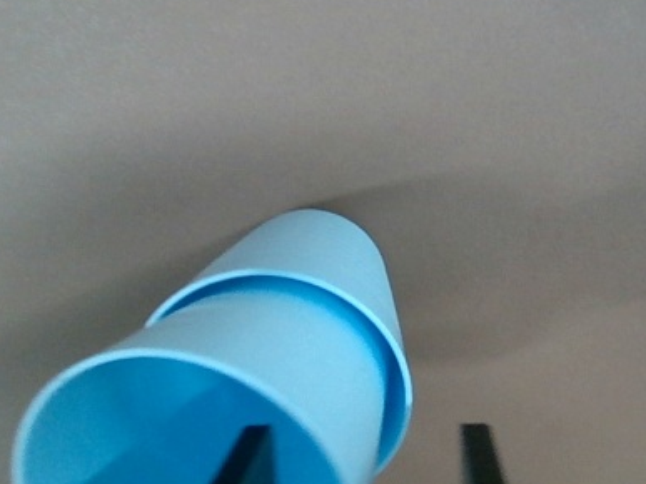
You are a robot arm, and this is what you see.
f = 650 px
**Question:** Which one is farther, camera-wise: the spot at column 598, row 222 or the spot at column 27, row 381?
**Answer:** The spot at column 27, row 381.

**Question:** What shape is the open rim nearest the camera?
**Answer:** Round

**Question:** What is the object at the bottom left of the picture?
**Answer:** A light blue cup, partly inside another

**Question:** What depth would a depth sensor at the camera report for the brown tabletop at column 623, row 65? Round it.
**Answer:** 8in.

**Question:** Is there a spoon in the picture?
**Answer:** No, there is no spoon in view.

